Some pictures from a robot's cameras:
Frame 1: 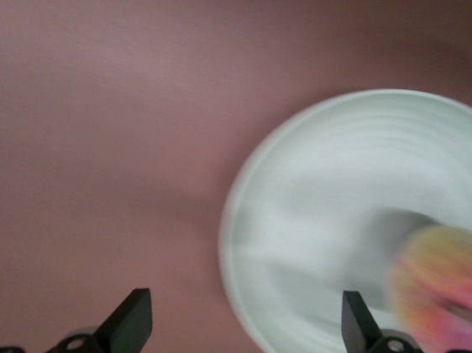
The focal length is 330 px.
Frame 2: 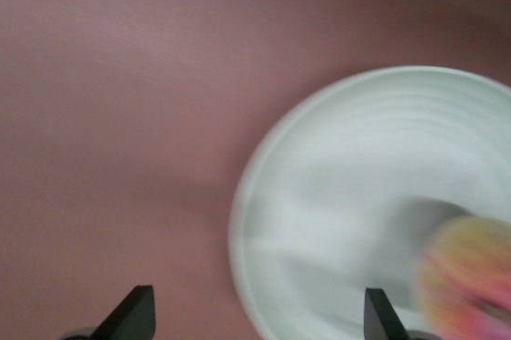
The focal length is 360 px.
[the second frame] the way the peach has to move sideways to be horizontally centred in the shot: left.
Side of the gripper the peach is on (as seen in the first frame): right
